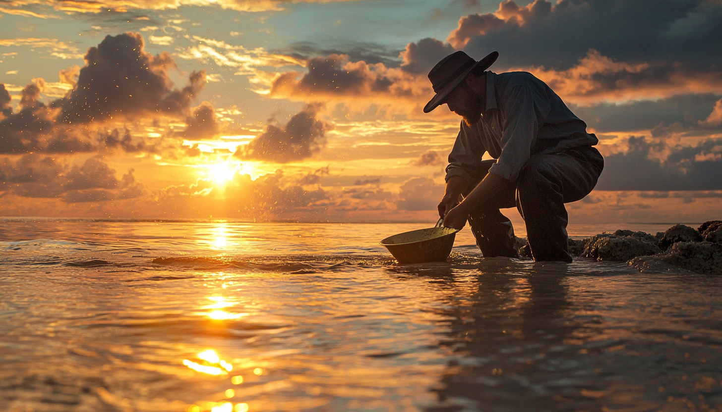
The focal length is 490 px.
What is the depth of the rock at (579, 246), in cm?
561.3
